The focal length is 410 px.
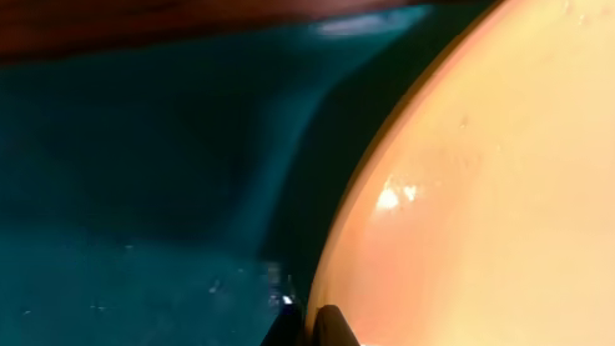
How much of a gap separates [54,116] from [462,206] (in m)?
0.100

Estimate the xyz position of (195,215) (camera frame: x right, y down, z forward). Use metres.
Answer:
(-0.029, 0.011, 0.105)

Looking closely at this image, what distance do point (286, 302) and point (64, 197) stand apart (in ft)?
0.212

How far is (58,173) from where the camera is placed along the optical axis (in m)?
0.097

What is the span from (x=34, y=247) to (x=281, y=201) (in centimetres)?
6.4

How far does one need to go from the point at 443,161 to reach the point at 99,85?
0.269 ft

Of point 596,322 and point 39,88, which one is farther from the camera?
point 596,322

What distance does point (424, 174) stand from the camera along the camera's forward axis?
0.323 ft

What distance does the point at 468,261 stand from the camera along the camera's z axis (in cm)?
10.8

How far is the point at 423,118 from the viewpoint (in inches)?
3.73

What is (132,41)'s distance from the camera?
9.0cm

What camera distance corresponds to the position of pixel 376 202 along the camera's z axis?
0.098m

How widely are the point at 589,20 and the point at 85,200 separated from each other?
0.128m

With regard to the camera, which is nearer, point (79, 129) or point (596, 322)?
point (79, 129)

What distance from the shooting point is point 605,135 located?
0.335 ft

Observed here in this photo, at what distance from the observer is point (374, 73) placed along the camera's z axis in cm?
9.8

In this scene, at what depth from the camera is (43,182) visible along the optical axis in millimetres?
97

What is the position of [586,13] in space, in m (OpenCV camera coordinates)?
(0.065, -0.037, 0.094)

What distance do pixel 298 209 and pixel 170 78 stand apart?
0.147 ft

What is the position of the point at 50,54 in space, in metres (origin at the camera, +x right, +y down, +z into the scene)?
(-0.056, -0.026, 0.089)
